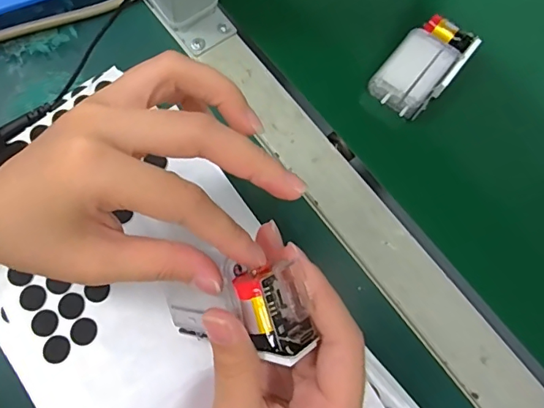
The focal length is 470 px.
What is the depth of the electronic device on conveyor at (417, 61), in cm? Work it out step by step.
Edge pixels: (456, 25), (387, 107)
Physical size ≈ 7.6 cm
Apparent size = √((456 − 387)² + (107 − 25)²) = 107 px
Distance from the camera = focal length × physical size ÷ apparent size = 470 × 7.6 ÷ 107 = 33.4 cm
